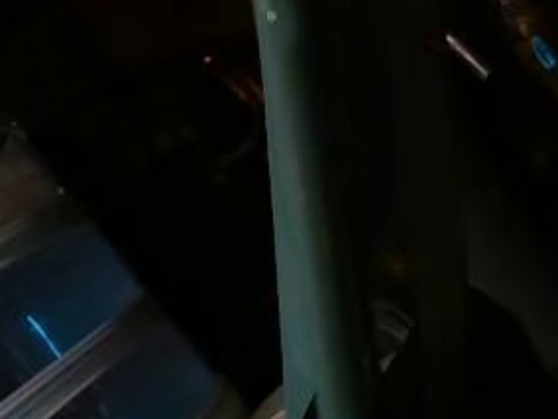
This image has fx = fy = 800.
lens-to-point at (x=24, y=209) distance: 27.5 inches
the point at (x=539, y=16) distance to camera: 21.5 inches
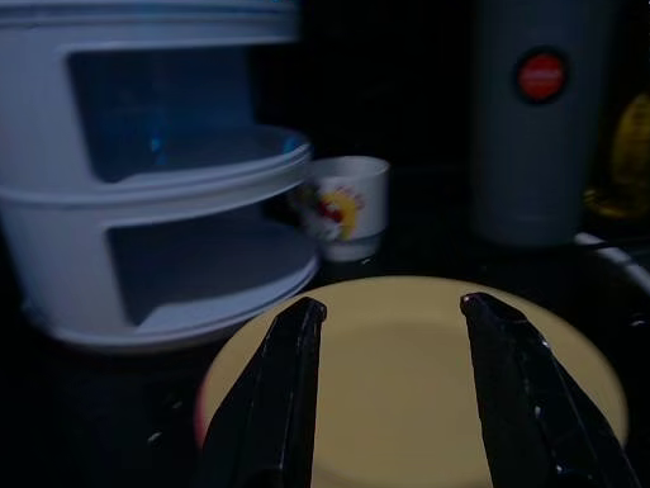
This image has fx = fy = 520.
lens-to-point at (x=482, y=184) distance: 19.3 inches
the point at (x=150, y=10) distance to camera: 11.5 inches
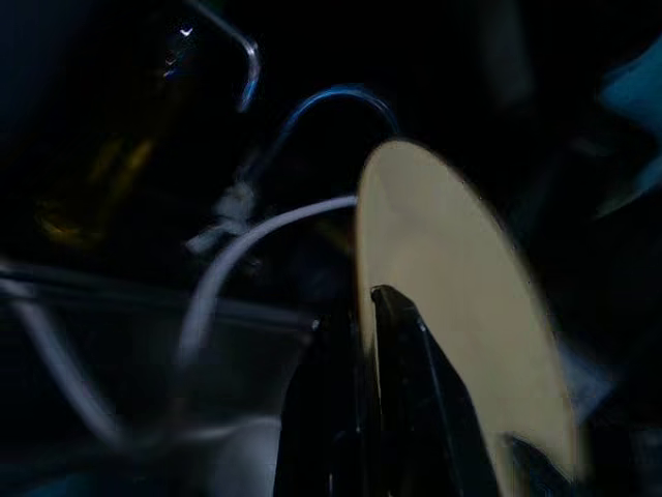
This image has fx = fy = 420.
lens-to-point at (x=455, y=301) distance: 7.6 inches
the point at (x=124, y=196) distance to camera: 16.0 inches
